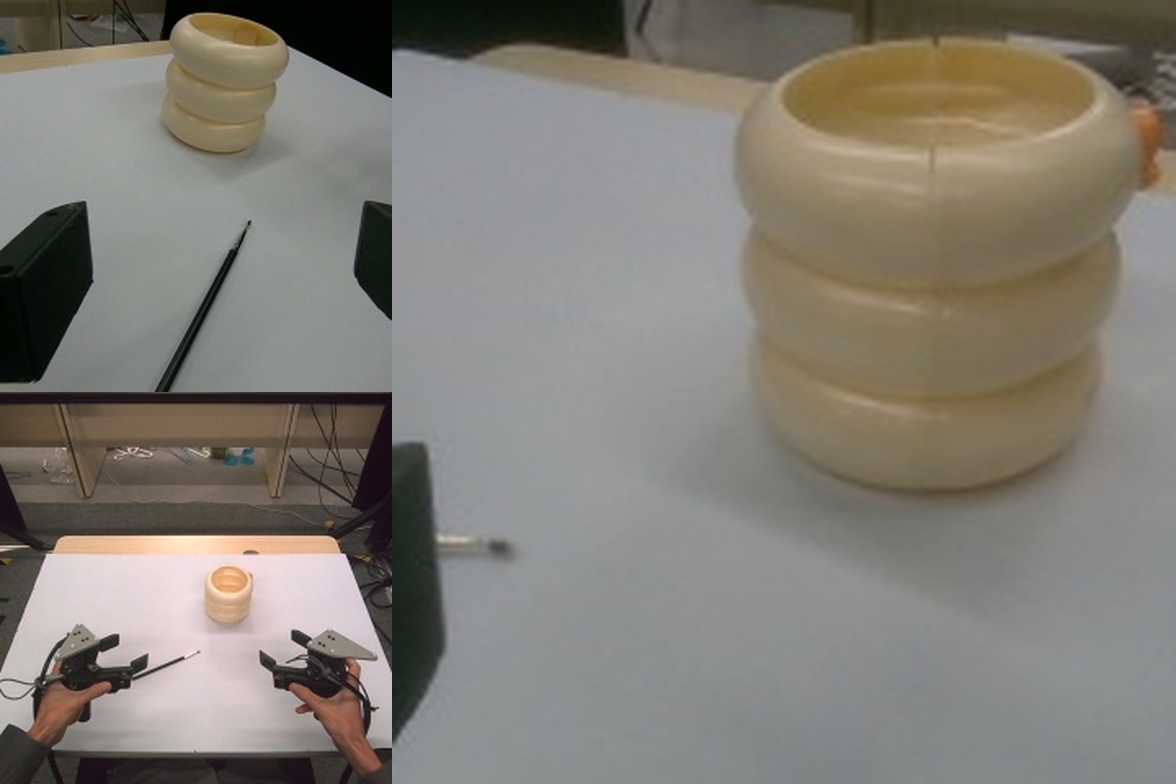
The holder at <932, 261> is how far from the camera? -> The distance between the lens and the holder at <932, 261> is 234 mm.
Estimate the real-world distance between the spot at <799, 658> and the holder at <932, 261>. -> The vector from the spot at <799, 658> to the holder at <932, 261> has a length of 100 mm.
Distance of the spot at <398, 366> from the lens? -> The photo places the spot at <398, 366> at a depth of 346 mm.
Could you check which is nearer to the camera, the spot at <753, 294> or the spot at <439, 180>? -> Between the spot at <439, 180> and the spot at <753, 294>, the nearer to the camera turns out to be the spot at <753, 294>.
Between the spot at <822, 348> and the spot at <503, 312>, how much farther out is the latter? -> From the viewpoint, the spot at <503, 312> is farther than the spot at <822, 348> by approximately 114 mm.
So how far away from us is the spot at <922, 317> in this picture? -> The distance from the camera to the spot at <922, 317> is 244 mm.
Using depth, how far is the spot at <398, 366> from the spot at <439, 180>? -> Measured in 3D, the distance from the spot at <398, 366> to the spot at <439, 180> is 160 mm.
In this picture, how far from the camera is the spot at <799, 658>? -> The depth of the spot at <799, 658> is 239 mm.
